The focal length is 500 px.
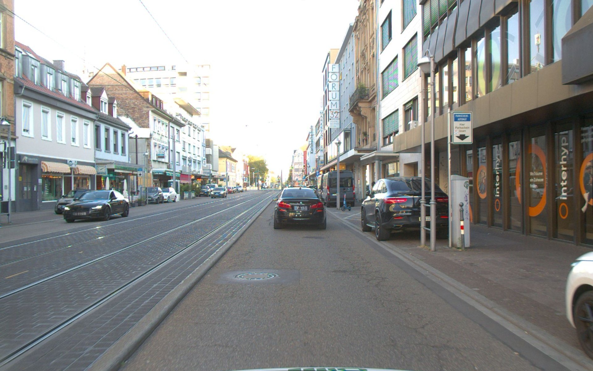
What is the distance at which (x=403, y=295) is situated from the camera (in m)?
7.25

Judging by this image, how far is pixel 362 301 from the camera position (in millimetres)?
6798

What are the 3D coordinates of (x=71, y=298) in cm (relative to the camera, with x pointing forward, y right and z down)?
(668, -308, 148)

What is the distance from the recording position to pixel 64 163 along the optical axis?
3649cm

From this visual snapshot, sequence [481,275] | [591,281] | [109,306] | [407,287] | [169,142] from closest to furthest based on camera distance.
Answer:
[591,281], [109,306], [407,287], [481,275], [169,142]

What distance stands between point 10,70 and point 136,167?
63.9 feet

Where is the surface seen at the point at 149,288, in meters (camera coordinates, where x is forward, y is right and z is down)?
(7.30, -2.23, 1.47)

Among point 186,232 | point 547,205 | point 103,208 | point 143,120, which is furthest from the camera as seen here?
point 143,120

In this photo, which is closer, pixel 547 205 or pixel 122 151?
pixel 547 205

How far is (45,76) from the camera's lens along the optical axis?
35.6m

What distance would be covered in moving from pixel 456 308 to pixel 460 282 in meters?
1.80

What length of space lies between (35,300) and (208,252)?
483cm

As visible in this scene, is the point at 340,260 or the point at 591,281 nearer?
the point at 591,281

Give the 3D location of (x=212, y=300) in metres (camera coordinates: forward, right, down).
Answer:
(6.79, -1.21, 1.53)

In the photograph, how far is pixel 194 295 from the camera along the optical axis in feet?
23.3

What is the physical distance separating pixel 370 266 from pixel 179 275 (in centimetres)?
373

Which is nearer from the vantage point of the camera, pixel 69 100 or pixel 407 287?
pixel 407 287

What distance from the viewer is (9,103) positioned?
29.4m

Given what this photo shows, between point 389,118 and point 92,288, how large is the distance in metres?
28.3

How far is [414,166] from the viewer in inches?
1160

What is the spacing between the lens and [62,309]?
239 inches

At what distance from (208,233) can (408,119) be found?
1719 cm

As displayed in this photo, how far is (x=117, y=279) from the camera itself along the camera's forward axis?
26.4ft
